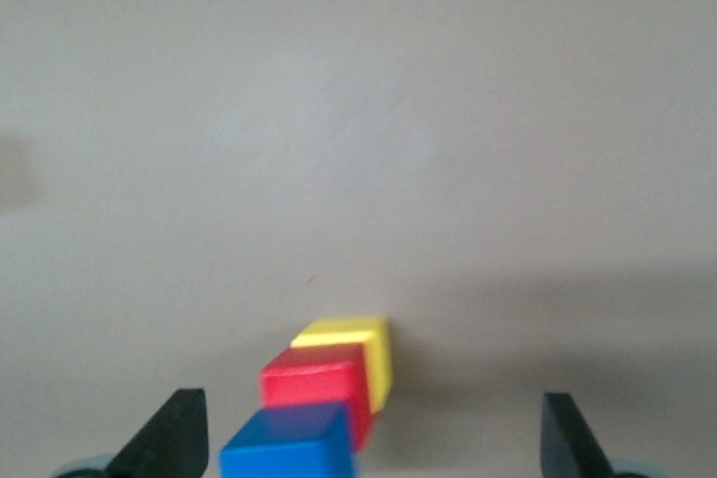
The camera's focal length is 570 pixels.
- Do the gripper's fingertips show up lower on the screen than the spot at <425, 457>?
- no
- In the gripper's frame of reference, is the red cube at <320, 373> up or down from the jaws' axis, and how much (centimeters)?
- 4.4 cm down
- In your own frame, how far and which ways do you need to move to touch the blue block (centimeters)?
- 4.4 cm to the left, 6.6 cm down, 7.4 cm forward
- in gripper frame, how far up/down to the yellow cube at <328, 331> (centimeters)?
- 4.5 cm down
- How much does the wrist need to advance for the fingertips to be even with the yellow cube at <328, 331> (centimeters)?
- roughly 19.0 cm
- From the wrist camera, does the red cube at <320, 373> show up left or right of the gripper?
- left
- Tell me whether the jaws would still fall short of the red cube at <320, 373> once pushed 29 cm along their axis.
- no
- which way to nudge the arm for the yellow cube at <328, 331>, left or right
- left
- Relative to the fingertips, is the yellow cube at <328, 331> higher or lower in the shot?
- higher
